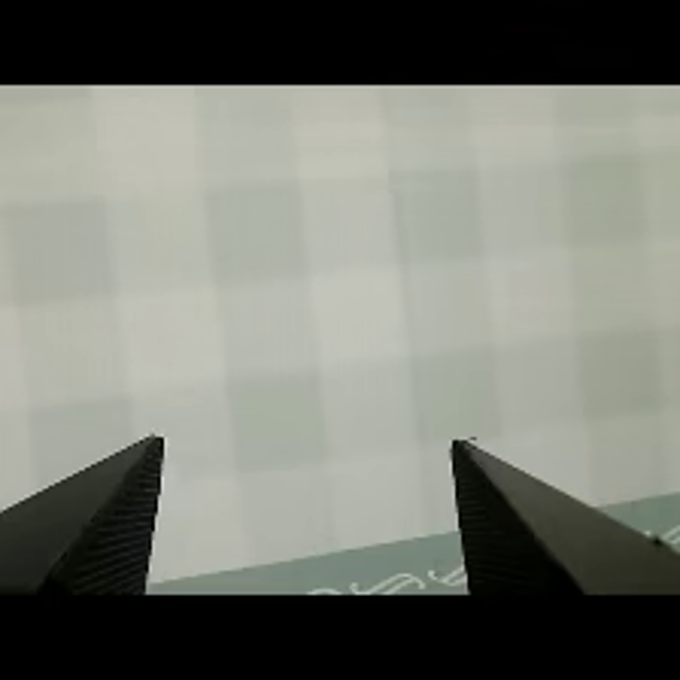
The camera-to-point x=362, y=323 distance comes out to 0.300 meters.
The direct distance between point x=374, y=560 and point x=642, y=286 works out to 0.166 meters.
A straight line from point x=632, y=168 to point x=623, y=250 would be 0.036 meters long.
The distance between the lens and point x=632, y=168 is 0.317 meters.
